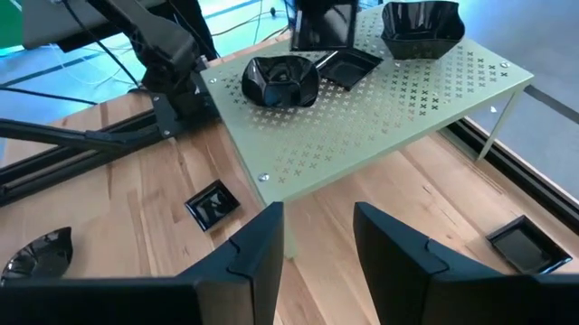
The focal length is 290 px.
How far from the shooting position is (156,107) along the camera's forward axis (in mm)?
550

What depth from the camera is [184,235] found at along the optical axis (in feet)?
1.360

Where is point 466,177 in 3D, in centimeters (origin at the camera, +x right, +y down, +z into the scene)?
(24.6, 2.1, 41.9)

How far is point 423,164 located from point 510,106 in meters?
0.133

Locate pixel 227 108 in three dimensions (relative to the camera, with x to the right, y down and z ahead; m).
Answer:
(-0.078, -0.062, 0.335)

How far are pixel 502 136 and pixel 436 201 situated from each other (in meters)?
1.416

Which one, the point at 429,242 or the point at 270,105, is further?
the point at 270,105

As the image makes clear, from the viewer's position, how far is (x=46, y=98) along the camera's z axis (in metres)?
2.131

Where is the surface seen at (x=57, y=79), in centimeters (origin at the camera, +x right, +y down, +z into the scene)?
(-188.0, -65.7, 228.3)

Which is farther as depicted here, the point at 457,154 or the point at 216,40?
the point at 216,40

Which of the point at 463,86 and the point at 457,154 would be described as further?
the point at 457,154

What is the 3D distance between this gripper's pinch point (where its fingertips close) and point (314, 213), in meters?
0.308

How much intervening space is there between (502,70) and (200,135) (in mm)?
456

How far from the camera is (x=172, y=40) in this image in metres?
0.435

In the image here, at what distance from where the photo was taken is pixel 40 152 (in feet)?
1.761

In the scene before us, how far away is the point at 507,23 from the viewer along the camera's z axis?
2095mm

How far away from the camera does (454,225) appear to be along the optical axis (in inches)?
14.90

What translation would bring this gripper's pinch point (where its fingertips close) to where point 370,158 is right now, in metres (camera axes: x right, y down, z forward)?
(0.060, -0.023, 0.166)

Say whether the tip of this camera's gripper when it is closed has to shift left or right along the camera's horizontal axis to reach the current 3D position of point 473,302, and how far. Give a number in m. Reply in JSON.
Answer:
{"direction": "right", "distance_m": 0.017}

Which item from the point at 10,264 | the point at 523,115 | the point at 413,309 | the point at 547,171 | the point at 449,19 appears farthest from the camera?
the point at 523,115

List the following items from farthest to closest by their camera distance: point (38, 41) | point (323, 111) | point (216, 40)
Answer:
point (216, 40)
point (38, 41)
point (323, 111)

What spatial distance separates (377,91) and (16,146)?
670 millimetres

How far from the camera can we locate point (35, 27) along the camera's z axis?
73.0 cm

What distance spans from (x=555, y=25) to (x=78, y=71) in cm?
356.2

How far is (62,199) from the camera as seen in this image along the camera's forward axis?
0.477 metres

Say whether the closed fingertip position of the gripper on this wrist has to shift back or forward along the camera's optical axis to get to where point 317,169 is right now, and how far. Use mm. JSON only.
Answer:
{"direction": "forward", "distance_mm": 162}

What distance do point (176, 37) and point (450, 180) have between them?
18.01 inches
